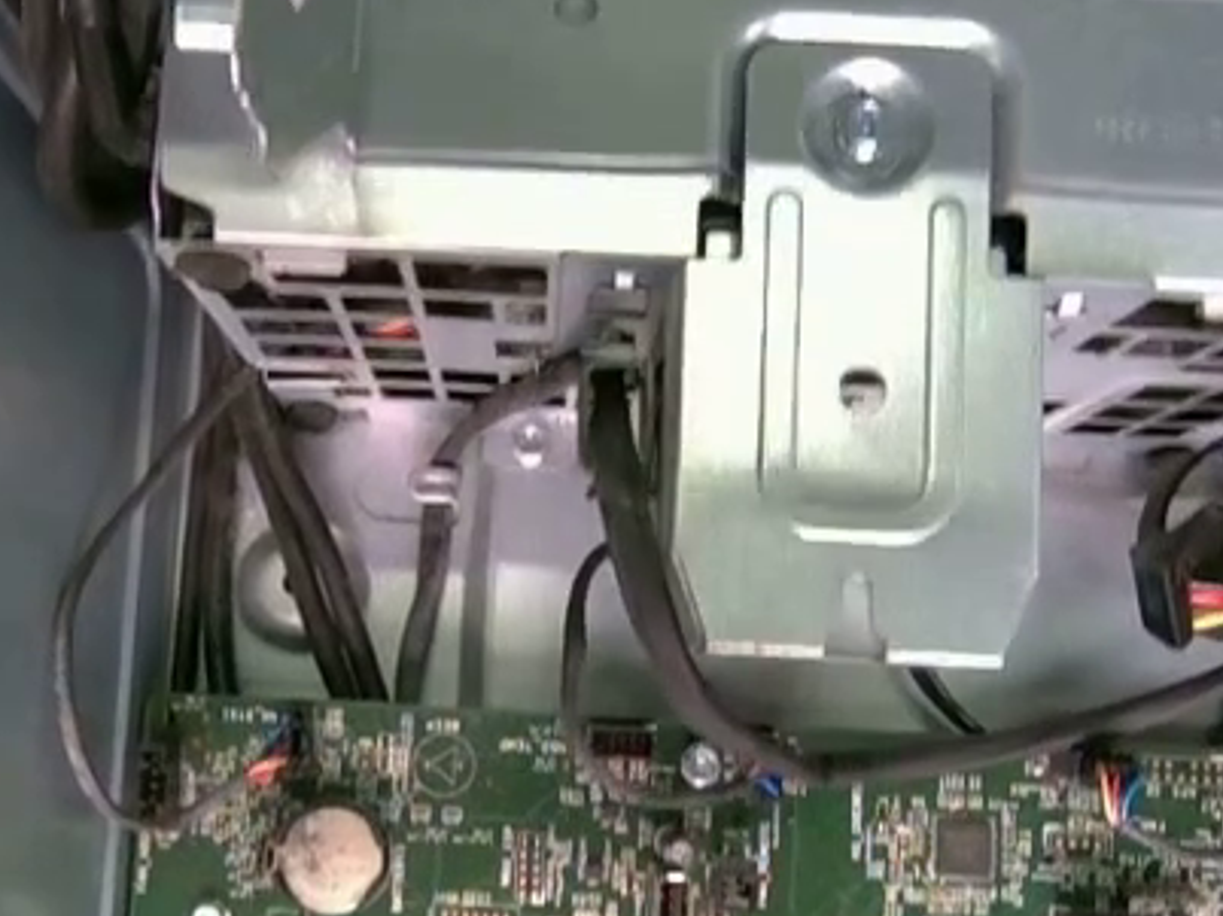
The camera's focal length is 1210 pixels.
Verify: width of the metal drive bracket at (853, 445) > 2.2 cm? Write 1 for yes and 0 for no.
1
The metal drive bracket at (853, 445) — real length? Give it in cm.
8.7
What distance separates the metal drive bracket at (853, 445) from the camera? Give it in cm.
15.8
